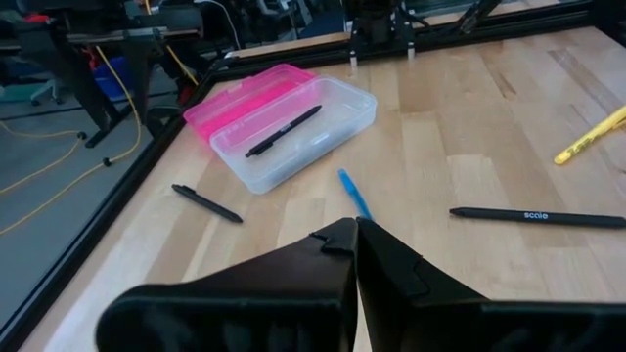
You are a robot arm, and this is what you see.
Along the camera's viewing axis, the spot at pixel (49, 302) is 0.328 meters out.
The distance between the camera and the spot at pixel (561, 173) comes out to 0.323 meters.
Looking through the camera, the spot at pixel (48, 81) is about 3.271 meters away.
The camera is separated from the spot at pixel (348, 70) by 0.598 meters.
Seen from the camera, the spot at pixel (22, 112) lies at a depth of 3.183 meters.
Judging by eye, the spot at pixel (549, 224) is 0.287 meters from the camera.
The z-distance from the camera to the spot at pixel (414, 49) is 0.573 meters.
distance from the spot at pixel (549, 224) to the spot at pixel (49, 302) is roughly 0.502 meters
